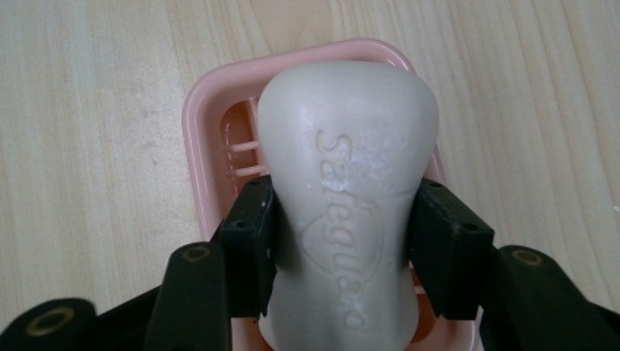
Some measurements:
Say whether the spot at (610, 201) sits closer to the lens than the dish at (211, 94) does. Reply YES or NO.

NO

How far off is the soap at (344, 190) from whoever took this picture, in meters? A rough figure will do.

0.07 m

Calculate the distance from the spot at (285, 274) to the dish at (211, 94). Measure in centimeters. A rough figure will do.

7 cm

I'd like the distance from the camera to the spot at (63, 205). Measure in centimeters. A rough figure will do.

14 cm

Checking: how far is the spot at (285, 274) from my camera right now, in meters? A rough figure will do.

0.08 m

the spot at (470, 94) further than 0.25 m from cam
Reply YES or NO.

NO

